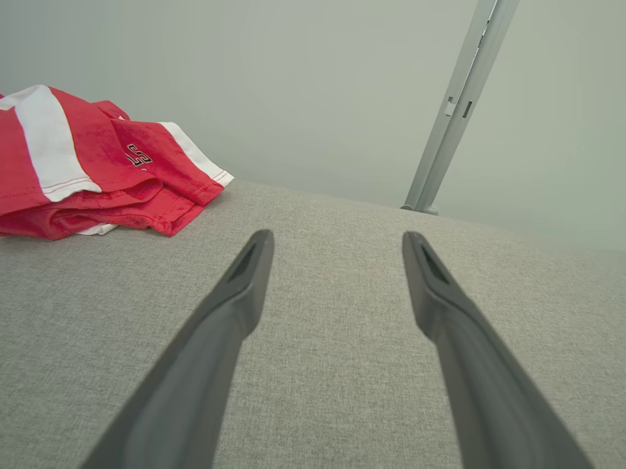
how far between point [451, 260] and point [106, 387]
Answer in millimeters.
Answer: 332 mm.
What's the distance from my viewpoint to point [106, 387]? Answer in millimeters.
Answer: 192 mm.
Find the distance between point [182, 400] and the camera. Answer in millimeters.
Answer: 59 mm.
